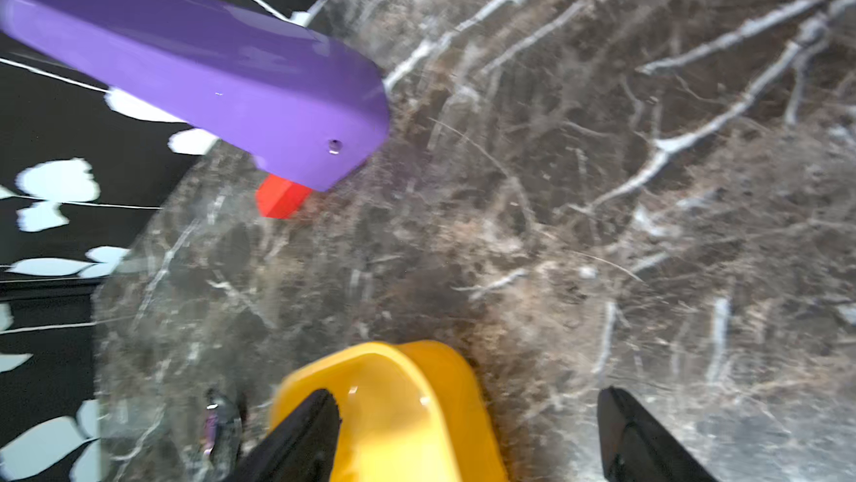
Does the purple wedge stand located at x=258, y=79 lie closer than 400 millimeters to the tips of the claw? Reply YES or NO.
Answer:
YES
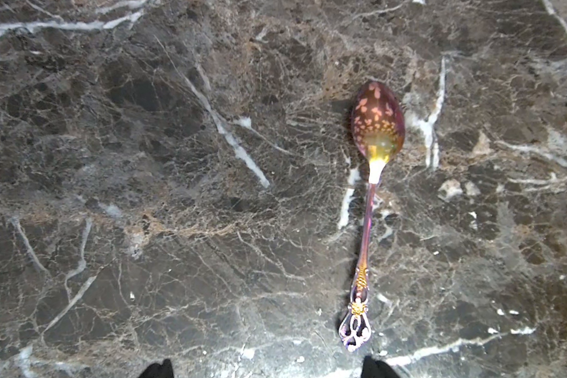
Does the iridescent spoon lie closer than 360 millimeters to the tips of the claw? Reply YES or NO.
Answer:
YES
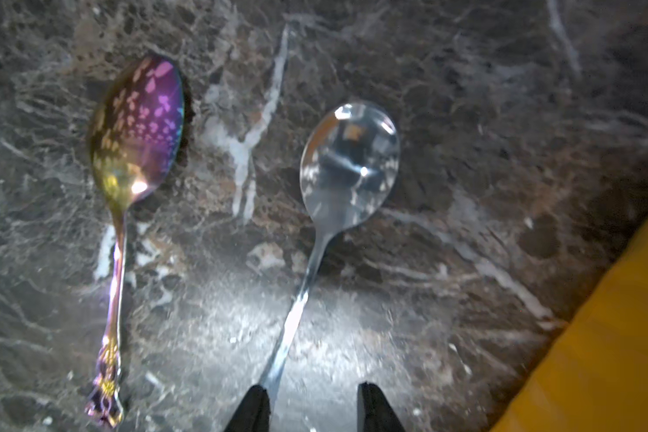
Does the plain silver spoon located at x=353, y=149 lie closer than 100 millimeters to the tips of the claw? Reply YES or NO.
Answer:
YES
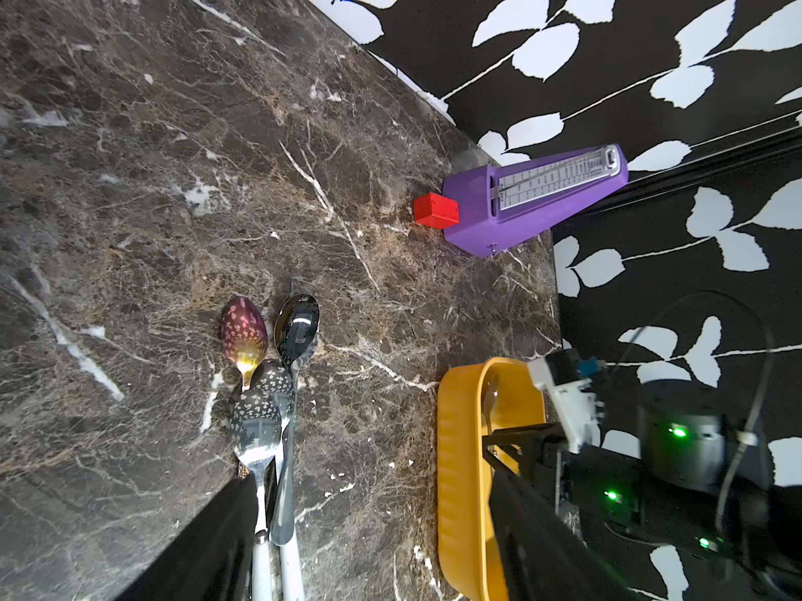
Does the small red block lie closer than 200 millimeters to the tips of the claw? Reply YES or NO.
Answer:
NO
